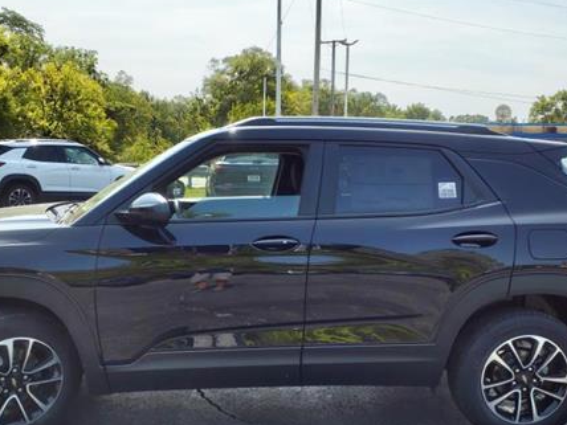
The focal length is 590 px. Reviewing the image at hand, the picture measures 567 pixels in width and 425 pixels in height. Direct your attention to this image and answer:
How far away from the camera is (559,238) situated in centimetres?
333

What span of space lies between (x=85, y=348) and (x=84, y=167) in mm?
12020

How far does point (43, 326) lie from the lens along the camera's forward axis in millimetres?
3093

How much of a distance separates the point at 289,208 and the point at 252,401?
1.39m

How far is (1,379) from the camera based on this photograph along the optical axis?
306 cm

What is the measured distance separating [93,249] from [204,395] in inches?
55.3

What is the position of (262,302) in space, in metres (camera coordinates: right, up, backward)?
(-0.11, -0.48, -3.11)

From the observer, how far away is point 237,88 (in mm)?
76700

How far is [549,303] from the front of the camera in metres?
3.56

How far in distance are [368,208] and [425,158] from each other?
1.48 ft

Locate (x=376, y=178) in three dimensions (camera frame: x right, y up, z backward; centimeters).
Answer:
(52, 19, -335)

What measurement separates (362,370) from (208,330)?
2.87 ft

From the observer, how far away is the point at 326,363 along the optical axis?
3193 millimetres

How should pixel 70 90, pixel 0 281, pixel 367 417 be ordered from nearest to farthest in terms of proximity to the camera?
pixel 0 281 → pixel 367 417 → pixel 70 90

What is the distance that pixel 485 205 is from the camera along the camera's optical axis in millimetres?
3351

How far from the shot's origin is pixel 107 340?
10.1ft

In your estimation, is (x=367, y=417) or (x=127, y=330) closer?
(x=127, y=330)

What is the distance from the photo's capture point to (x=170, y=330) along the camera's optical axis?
10.1 ft

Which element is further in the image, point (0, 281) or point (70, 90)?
point (70, 90)

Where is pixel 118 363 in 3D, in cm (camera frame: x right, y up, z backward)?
(-88, -81, -310)

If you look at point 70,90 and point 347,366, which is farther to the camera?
point 70,90

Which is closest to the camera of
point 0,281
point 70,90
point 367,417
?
point 0,281

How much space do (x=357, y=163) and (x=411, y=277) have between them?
70 centimetres
